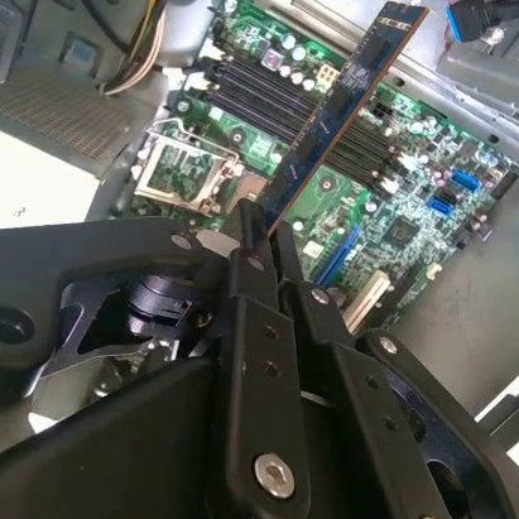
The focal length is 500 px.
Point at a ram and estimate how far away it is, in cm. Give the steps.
Pixel: (345, 97)
Endpoints: (263, 217), (408, 5)
Span in pixels = sqrt((408 - 263)^2 + (217 - 5)^2) = 257 px
True span: about 7.3 cm
Depth = focal length * true span / span in pixels = 500 * 7.3 / 257 = 14.2 cm
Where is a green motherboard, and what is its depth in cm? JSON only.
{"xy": [393, 211], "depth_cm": 38.1}
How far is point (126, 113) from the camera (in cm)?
31.9
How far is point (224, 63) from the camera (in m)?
0.325
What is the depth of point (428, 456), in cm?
9.8
